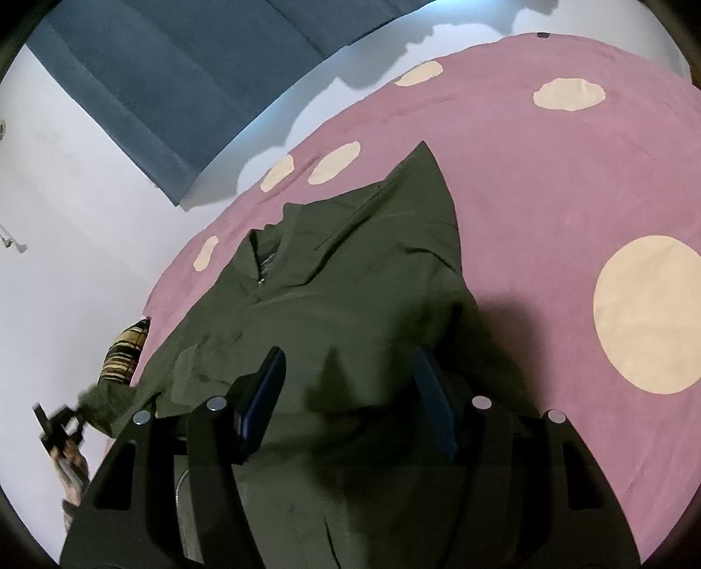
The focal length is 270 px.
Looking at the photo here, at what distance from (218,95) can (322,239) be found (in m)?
0.588

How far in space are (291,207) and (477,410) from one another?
0.355 meters

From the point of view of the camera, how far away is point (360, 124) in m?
0.428

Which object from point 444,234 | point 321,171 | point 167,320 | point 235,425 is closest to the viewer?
point 235,425

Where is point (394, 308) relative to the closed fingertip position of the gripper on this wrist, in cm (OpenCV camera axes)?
(2.7, -2.1, 3.5)

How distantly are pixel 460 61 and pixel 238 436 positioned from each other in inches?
23.55

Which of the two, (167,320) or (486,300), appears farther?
(167,320)

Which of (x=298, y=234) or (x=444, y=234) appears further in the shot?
(x=298, y=234)

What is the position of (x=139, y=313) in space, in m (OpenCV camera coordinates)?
(-1.037, 0.151, 1.041)

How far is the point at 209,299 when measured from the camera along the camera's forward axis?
0.400 metres

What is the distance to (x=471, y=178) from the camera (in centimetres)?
21.2

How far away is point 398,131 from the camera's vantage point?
34.1 centimetres

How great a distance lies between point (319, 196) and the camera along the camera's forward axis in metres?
0.375

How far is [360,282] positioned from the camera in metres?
0.196

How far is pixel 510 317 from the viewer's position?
0.440 feet

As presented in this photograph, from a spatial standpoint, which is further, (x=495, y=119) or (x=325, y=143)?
(x=325, y=143)

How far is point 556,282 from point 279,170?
1.835 ft

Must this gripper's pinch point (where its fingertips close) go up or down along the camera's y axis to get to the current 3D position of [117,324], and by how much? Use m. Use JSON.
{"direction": "down", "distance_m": 0.157}

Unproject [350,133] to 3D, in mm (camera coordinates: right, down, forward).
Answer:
(4, -266, 433)

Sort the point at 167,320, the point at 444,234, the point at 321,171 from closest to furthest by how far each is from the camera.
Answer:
the point at 444,234
the point at 321,171
the point at 167,320

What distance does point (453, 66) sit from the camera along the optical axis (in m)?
0.355

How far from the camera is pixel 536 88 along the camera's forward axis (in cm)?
21.3

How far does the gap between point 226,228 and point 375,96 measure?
1.444 feet

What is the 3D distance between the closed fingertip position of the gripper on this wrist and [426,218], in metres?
0.112

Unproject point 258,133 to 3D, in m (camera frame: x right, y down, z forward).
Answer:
(-0.273, -0.451, 0.697)

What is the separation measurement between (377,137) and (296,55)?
39.6 centimetres

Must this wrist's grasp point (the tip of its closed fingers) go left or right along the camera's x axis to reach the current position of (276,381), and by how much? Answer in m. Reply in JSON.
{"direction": "left", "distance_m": 0.029}
